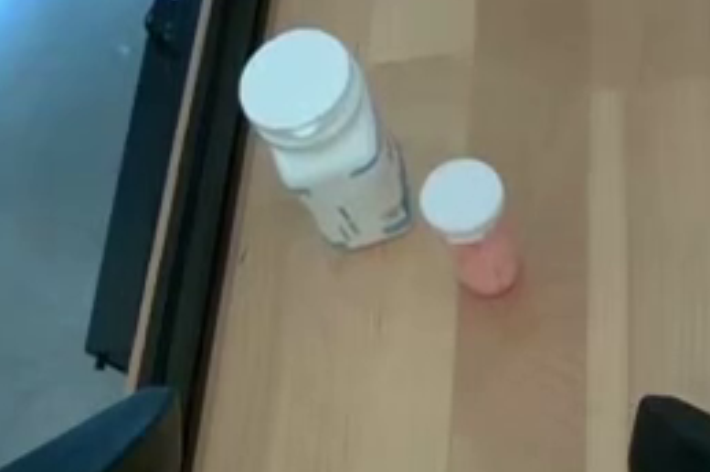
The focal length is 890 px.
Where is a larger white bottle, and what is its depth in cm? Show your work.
Location: (322, 135)
Edges: (274, 166), (377, 114)
Size in the image = √((377 − 274)² + (166 − 114)²) = 115 px
Real size ≈ 3.9 cm
Distance from the camera = focal length × real size ÷ size in the image = 890 × 3.9 ÷ 115 = 30.2 cm
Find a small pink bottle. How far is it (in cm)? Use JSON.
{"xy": [467, 226], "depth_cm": 27.7}
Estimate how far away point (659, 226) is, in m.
0.320
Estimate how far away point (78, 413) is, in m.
1.348
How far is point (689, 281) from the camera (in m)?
0.309
